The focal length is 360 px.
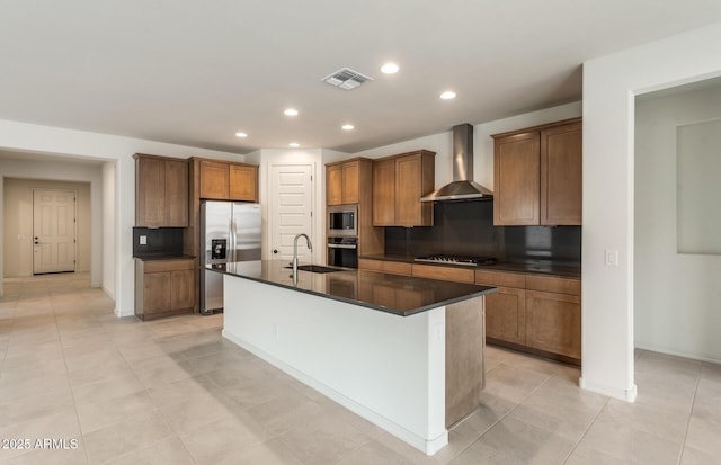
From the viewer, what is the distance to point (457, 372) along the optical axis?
2.41 metres

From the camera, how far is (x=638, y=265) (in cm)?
390

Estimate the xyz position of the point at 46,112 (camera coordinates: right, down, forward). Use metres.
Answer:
(-3.58, -1.37, 4.11)

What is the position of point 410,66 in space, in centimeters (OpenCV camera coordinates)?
(41, -136, 296)

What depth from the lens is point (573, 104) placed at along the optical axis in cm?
389

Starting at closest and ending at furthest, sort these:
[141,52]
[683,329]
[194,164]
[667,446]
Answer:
[667,446] → [141,52] → [683,329] → [194,164]

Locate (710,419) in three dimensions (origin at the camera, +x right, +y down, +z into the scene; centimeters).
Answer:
(239, 128, 246)

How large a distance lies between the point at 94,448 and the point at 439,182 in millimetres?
4528

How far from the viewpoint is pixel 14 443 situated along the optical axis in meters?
2.21

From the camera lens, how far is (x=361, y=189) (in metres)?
5.51

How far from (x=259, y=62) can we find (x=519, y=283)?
3.18m

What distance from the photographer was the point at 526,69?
9.93 feet

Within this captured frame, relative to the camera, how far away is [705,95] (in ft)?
11.4

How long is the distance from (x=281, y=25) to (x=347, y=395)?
2.59 m

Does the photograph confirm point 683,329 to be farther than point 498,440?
Yes

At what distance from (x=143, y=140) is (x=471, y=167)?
4829mm

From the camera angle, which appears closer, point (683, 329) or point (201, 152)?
point (683, 329)

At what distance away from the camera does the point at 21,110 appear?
4.07 meters

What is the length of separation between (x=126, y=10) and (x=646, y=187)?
15.9ft

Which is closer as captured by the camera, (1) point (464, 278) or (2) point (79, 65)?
(2) point (79, 65)

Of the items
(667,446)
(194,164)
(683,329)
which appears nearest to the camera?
(667,446)

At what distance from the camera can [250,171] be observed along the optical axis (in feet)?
19.8

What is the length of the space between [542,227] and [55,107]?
560cm
